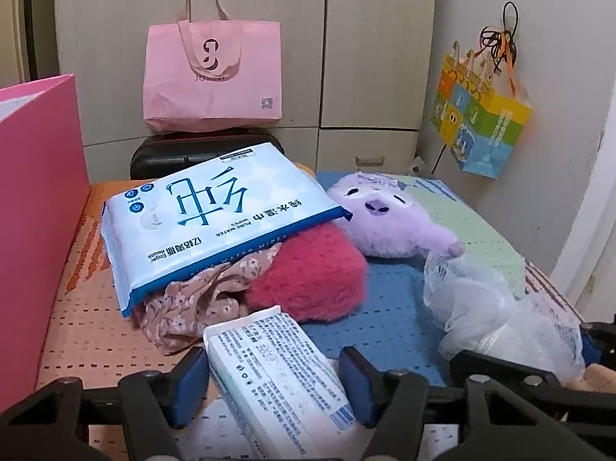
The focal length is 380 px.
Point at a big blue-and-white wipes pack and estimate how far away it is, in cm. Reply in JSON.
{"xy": [218, 210], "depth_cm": 19.2}
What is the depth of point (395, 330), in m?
0.187
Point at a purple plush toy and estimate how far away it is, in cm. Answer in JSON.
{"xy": [388, 223], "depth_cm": 21.6}
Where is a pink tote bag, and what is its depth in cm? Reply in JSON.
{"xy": [210, 74], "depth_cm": 75.1}
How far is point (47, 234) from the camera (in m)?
0.192
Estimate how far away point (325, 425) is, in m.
0.124
